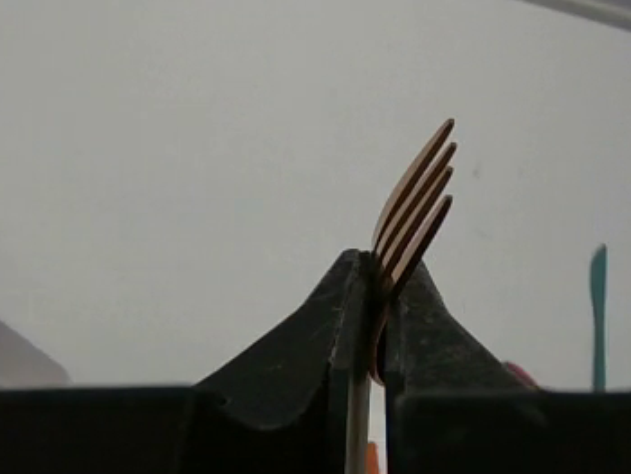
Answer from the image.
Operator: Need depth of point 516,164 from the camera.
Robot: It's about 549 millimeters away.
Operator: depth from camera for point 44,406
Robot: It's about 36 millimeters away.
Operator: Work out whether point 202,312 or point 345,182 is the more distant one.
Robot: My answer is point 345,182.
